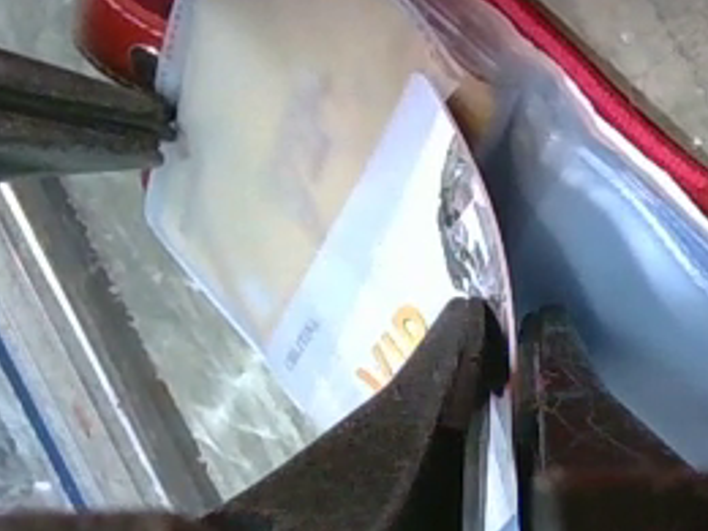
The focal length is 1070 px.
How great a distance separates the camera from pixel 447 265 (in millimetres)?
156

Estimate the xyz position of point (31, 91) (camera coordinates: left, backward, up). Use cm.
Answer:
(5.1, -18.2, 2.8)

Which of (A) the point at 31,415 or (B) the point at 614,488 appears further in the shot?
(A) the point at 31,415

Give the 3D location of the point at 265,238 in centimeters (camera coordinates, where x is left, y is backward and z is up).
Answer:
(1.5, -19.3, 0.5)

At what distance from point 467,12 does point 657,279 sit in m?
0.044

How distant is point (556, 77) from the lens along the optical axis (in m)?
0.137

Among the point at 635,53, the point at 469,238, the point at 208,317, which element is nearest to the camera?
the point at 635,53

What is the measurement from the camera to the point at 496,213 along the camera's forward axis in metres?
0.149

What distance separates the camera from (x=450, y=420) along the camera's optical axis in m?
0.101

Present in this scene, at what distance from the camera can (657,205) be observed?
0.427 feet

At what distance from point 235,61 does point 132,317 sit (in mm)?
117

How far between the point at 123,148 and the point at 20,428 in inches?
8.18

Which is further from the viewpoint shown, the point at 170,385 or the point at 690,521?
the point at 170,385

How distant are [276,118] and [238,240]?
0.032 m

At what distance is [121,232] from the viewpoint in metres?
0.265

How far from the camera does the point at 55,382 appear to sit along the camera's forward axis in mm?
337

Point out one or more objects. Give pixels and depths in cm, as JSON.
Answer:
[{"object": "card", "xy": [330, 227], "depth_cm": 17.7}]

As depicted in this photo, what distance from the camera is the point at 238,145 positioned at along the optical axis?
0.613ft
